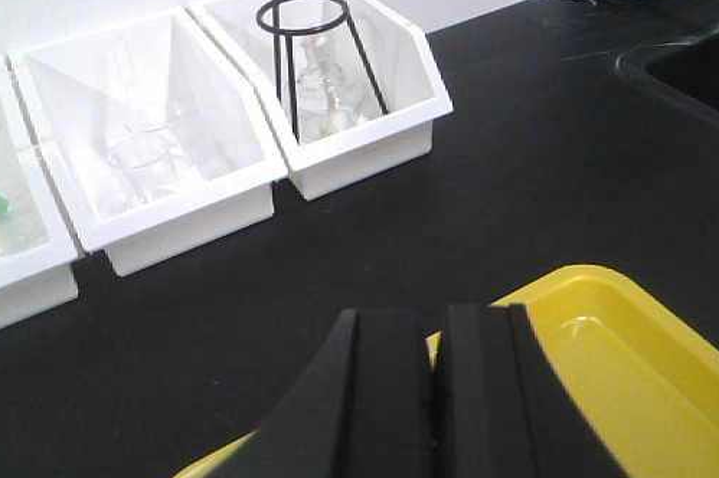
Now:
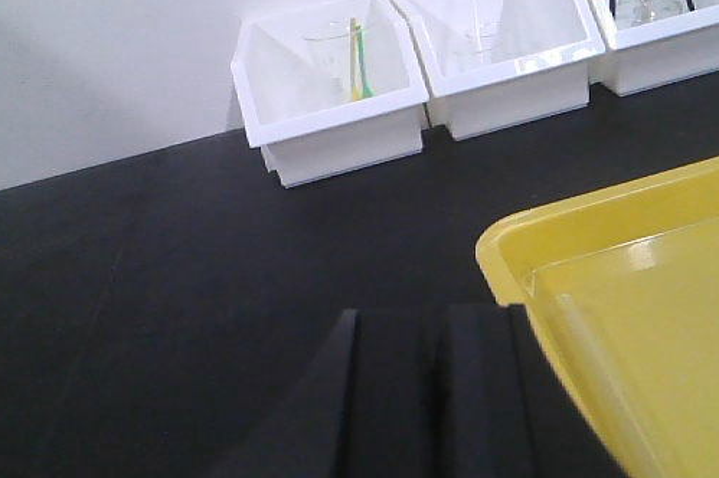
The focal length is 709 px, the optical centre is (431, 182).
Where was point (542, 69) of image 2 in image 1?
[214, 202]
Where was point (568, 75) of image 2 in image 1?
[247, 198]
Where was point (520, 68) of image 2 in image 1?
[187, 205]
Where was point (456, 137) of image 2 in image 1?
[119, 273]
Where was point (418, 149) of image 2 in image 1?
[73, 295]
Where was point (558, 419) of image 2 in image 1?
on the gripper
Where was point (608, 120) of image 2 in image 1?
[295, 235]
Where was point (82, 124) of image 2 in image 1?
out of view
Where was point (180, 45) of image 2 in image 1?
out of view
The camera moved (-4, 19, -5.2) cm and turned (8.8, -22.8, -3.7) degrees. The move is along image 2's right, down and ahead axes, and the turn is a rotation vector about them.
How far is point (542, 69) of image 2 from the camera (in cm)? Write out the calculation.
In image 1: (214, 202)
Lens distortion: small
With the camera's turn undone = (214, 202) rotated by (-8.8, 22.8, 3.7) degrees = (498, 306)
Parallax in y = 306 - 69 = 237 px
Pixels from centre = 306 - 182 = 124 px
Depth = (focal length * move down - pixels from centre * move ahead) / parallax = (709 * 19 - 124 * (-5.2)) / 237 = (13471 - (-644.8)) / 237 = 14115.8 / 237 = 59.6 cm
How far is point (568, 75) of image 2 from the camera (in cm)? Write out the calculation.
In image 1: (247, 198)
Lens distortion: small
With the camera's turn undone = (247, 198) rotated by (-8.8, 22.8, 3.7) degrees = (529, 305)
Parallax in y = 305 - 75 = 230 px
Pixels from centre = 305 - 182 = 123 px
Depth = (focal length * move down - pixels from centre * move ahead) / parallax = (709 * 19 - 123 * (-5.2)) / 230 = (13471 - (-639.6)) / 230 = 14110.6 / 230 = 61.4 cm
